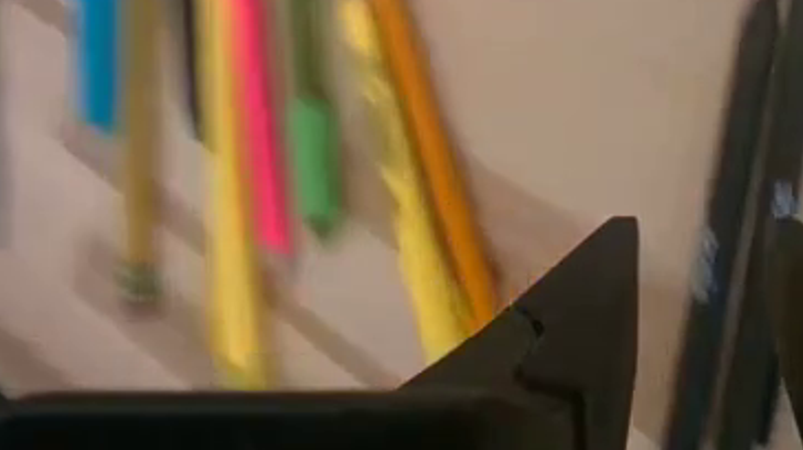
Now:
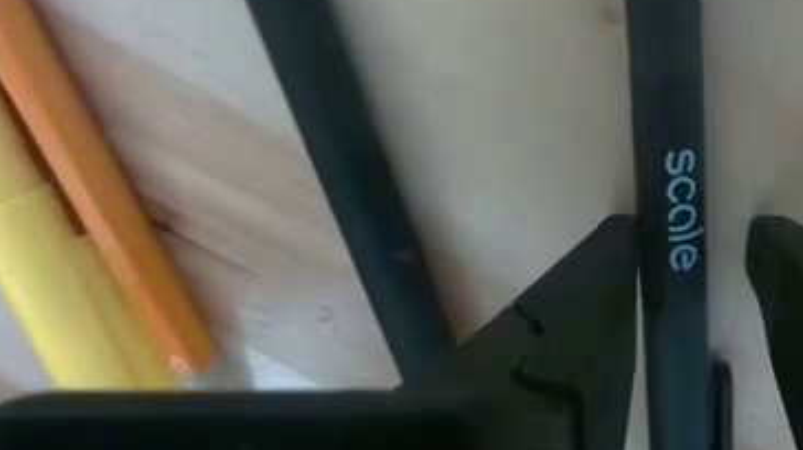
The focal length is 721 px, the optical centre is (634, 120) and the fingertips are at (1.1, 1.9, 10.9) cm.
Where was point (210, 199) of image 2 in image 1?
[524, 258]
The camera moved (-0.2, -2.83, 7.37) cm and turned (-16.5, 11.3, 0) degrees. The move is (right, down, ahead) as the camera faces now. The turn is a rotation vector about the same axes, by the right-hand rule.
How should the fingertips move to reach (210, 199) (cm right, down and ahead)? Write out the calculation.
Same point in image 1: (524, 258)
Lens distortion: small
With the camera's turn undone = (524, 258) rotated by (16.5, -11.3, 0) degrees = (374, 49)
Parallax in x = 374 − 210 = 164 px
Pixels from centre = 374 − 634 = -260 px
Depth = (focal length × move right − pixels from centre × move ahead) ÷ parallax = (721 × (-0.2) − (-260) × 7.37) ÷ 164 = (-144.2 − (-1916.2)) ÷ 164 = 1772 ÷ 164 = 10.8 cm
Right of the camera = (x − centre x) × depth ÷ focal length = (210 − 634) × 10.8 ÷ 721 = -6.4 cm
Down from the camera = (y − centre y) × depth ÷ focal length = (199 − 120) × 10.8 ÷ 721 = 1.2 cm
From the fingertips = (right, down, depth) − fingertips = (-6.4, 1.2, 10.8) − (1.1, 1.9, 10.9) = (-7.5, -0.7, -0.1) cm
Between the fingers? no
